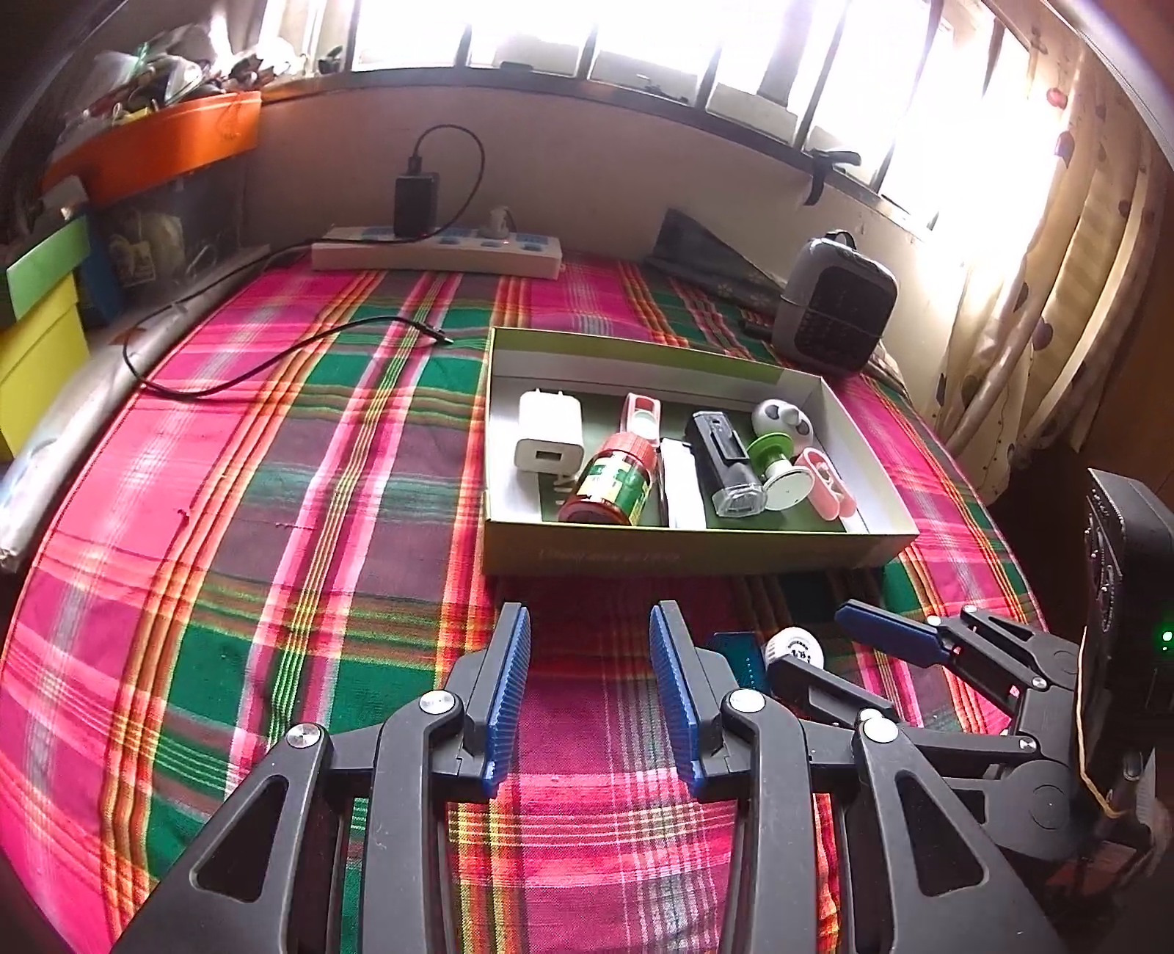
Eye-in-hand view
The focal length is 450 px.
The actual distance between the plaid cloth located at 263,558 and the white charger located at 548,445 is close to 14.3 cm.
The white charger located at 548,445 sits 21.2 cm from the camera.
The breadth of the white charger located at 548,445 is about 3.1 cm.
